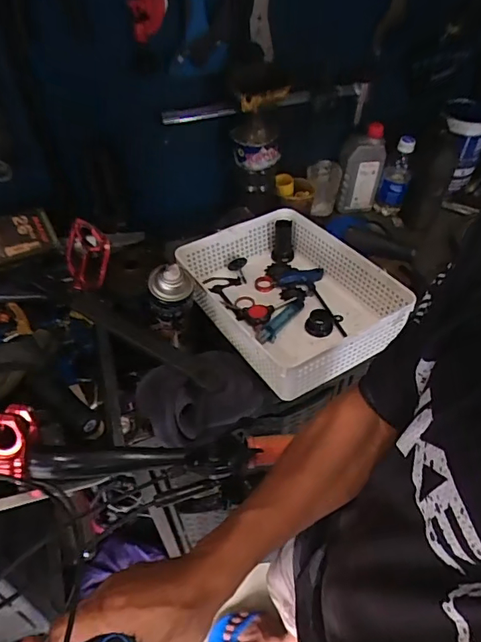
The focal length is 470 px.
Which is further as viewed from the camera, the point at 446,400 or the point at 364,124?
the point at 364,124

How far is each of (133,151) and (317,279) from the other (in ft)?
1.265

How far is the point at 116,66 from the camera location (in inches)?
27.39

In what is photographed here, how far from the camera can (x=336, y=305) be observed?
2.599 feet

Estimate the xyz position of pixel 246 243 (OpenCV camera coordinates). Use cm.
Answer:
(1.2, -14.2, 86.4)

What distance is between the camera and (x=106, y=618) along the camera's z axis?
358 millimetres

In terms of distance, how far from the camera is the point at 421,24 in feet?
2.530

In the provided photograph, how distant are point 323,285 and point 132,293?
330 mm

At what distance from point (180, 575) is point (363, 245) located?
27.44 inches

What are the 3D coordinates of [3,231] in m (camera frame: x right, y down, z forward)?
(-0.370, -0.139, 0.734)

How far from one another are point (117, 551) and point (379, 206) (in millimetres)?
1079

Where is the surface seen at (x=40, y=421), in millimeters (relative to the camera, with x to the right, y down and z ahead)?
(-249, 125, 587)

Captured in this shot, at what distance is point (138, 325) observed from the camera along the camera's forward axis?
0.720m

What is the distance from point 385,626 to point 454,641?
78 millimetres

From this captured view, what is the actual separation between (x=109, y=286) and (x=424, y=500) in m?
0.555

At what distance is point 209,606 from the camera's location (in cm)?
37.6

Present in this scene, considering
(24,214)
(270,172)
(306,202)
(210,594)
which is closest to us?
(210,594)

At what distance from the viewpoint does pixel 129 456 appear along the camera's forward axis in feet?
1.749

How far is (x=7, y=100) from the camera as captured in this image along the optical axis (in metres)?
0.667

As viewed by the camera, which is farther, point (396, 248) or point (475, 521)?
point (396, 248)

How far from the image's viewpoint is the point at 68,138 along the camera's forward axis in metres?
0.750

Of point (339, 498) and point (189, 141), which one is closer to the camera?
point (339, 498)

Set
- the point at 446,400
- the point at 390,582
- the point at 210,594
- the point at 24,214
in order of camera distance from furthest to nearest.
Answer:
1. the point at 24,214
2. the point at 210,594
3. the point at 390,582
4. the point at 446,400
